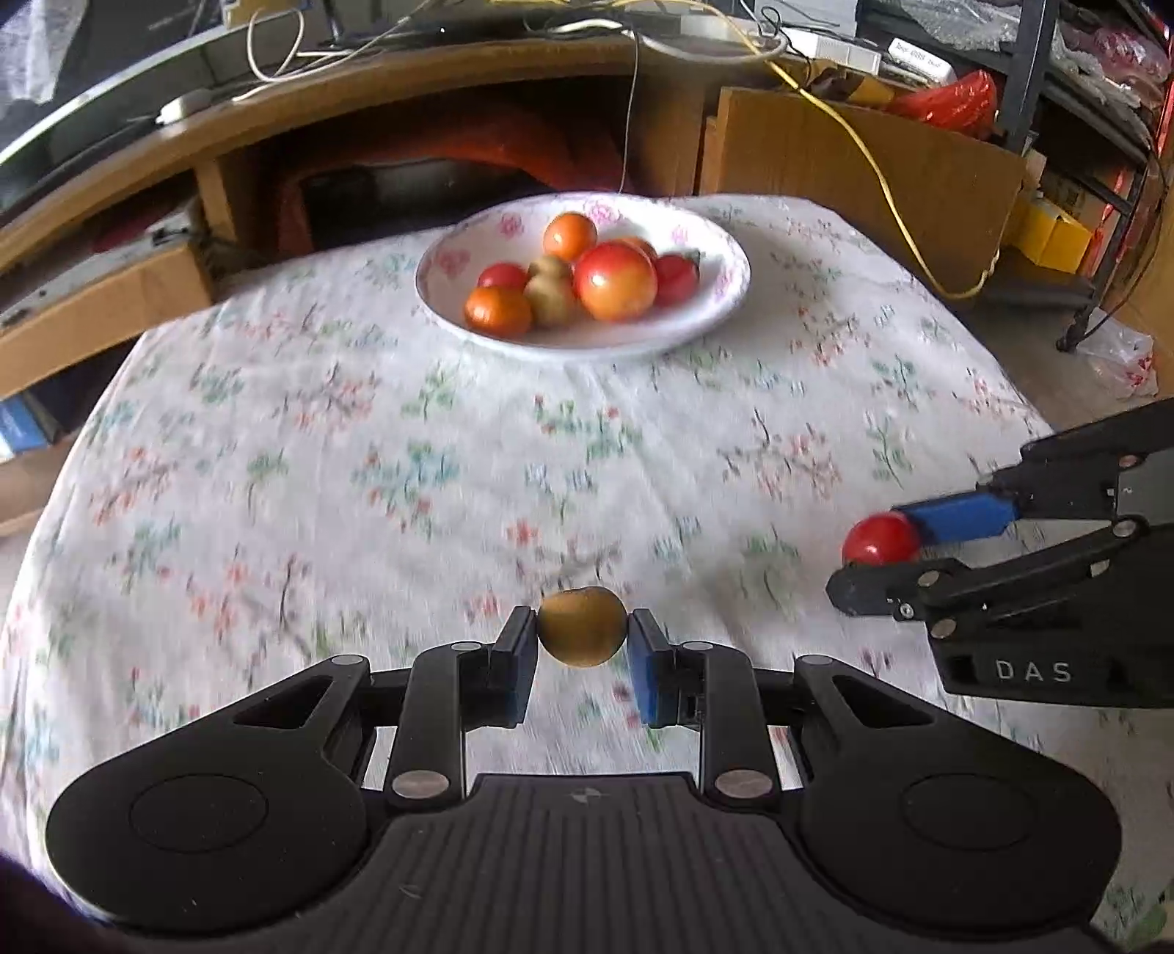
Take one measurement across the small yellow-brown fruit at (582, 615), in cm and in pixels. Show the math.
True size: about 2.1 cm
Endpoints: (581, 588), (584, 667)
Size in pixels = sqrt((584 - 581)^2 + (667 - 588)^2) = 79 px
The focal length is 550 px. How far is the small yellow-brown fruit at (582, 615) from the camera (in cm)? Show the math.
Depth = focal length * true size / size in pixels = 550 * 2.1 / 79 = 14.6 cm
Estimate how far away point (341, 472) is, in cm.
22.4
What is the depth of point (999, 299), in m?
0.701
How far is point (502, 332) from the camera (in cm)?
25.1
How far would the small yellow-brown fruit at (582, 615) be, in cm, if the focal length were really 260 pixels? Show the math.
Depth = focal length * true size / size in pixels = 260 * 2.1 / 79 = 6.9 cm
